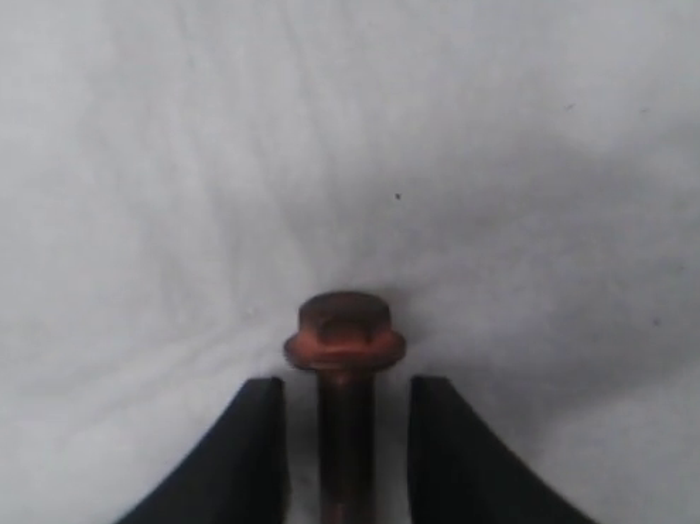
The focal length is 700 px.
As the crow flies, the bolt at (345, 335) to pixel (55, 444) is 6.1 centimeters.
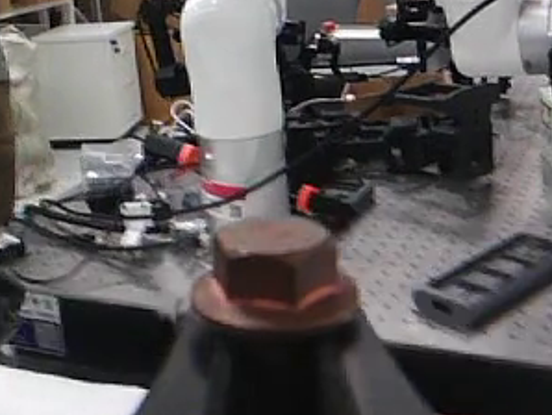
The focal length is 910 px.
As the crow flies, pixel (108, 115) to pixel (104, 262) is 284.9 centimeters.
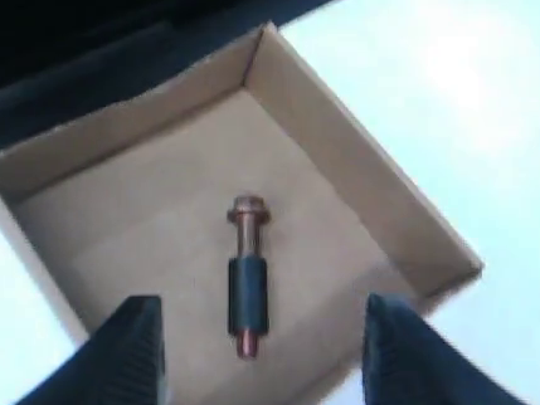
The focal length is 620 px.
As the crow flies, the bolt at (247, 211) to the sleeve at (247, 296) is 4.1 centimeters.
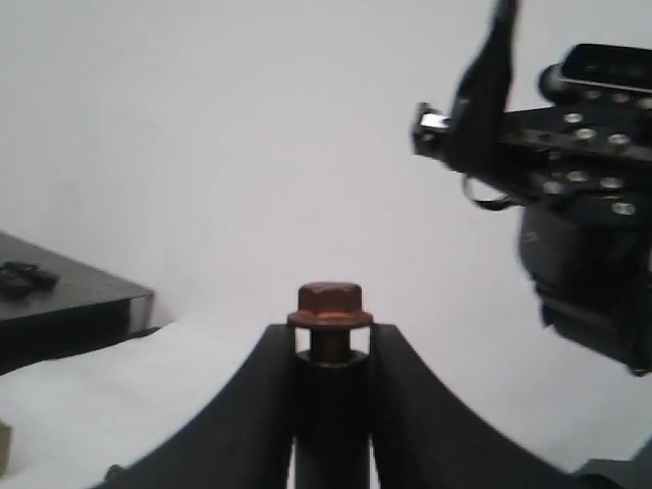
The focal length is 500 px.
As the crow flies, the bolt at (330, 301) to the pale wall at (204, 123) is 57.8 centimeters.
